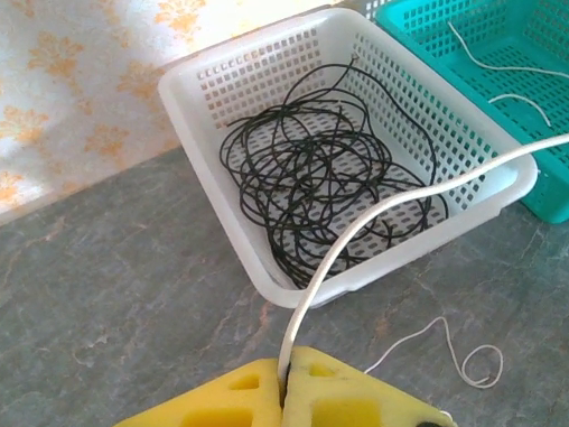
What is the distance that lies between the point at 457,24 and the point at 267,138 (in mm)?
306

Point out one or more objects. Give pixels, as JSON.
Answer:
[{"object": "white cable", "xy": [547, 72]}]

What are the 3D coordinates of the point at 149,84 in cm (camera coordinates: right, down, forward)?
(-16.5, -15.7, 53.6)

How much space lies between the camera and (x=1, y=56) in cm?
44.3

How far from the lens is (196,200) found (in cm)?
53.3

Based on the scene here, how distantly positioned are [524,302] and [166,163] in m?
0.44

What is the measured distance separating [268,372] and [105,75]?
505mm

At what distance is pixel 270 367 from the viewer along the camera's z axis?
0.280ft

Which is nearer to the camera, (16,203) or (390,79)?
(390,79)

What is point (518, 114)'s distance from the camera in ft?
1.79

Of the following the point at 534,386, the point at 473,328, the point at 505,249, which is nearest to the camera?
the point at 534,386

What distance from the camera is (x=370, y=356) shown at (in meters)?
0.40

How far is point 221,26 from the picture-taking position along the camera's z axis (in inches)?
20.72

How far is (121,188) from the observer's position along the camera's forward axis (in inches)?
22.03

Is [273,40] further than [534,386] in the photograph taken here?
Yes

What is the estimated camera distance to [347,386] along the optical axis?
7.4cm

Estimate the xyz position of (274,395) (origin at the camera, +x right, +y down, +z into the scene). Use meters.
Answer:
(-0.002, 0.030, 0.073)

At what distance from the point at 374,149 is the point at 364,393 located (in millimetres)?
481
